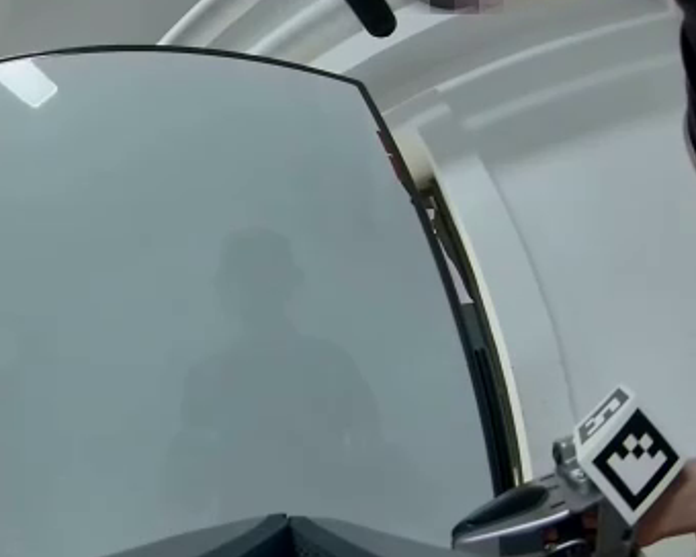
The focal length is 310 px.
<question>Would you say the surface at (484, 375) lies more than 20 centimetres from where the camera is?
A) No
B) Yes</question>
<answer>B</answer>
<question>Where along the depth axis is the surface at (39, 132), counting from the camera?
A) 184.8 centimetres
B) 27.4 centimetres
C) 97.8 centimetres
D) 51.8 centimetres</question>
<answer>B</answer>
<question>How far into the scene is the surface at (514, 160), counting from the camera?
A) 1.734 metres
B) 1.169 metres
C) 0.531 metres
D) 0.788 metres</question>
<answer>D</answer>
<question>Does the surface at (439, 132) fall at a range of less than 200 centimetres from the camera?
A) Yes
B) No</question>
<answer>A</answer>
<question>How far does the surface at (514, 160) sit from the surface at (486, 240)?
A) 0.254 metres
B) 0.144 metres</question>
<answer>A</answer>
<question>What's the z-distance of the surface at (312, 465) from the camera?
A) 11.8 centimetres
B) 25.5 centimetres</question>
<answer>B</answer>
